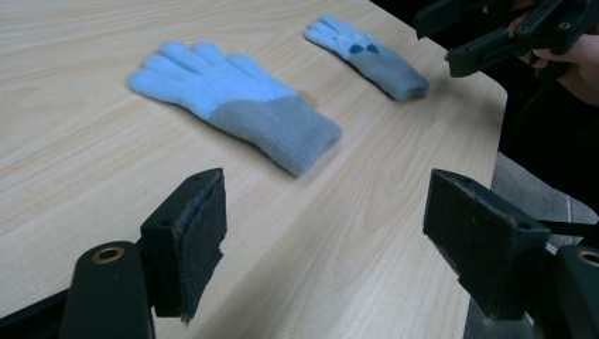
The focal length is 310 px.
**From the camera's viewpoint, is the point at 383,141 closer in than the point at 437,295? Answer yes or no.**
No

**Distance from camera to the point at 329,130: does it exceed 40 cm? Answer yes or no.**
No

**Estimate how far from the lens the point at 497,270 is. Measure in cm. Round it. Tell me briefly.**
It's 7 cm away.

